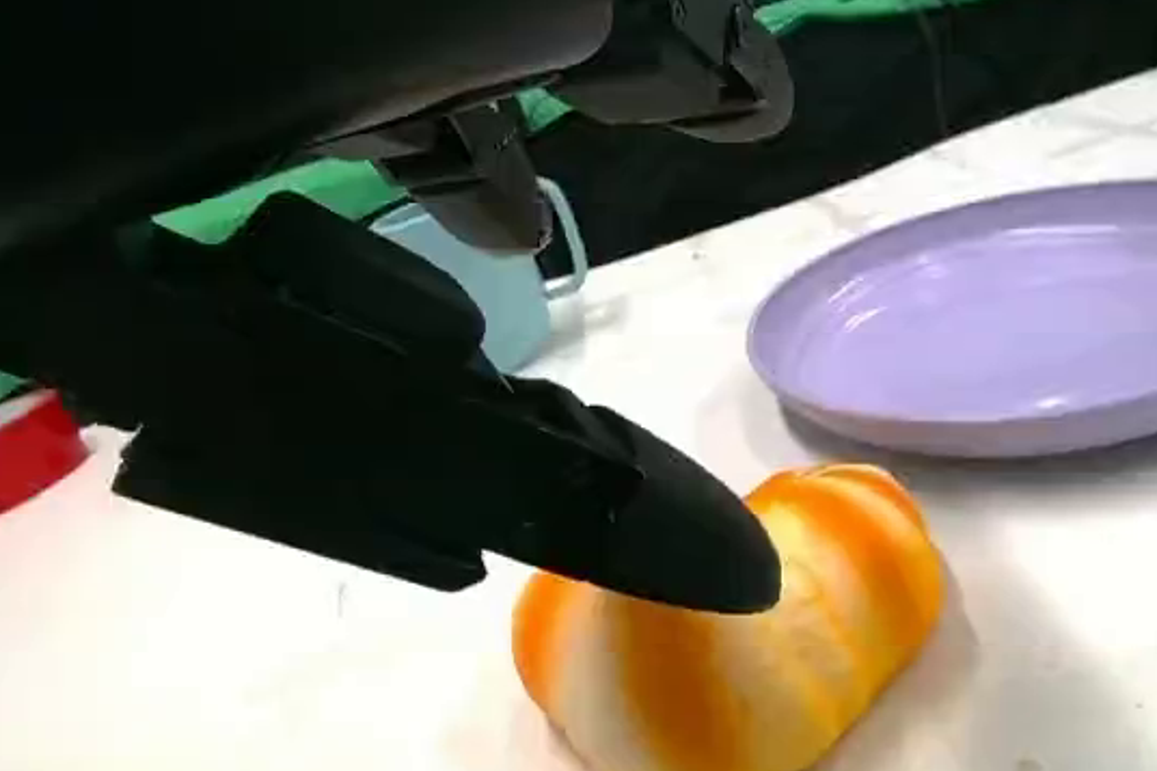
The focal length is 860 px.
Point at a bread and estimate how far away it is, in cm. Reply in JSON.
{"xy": [745, 653], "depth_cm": 16.7}
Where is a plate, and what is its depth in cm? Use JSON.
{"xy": [1045, 318], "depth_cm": 32.9}
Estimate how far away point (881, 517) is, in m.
0.191
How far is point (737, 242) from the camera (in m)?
0.571
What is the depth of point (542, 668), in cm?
18.8
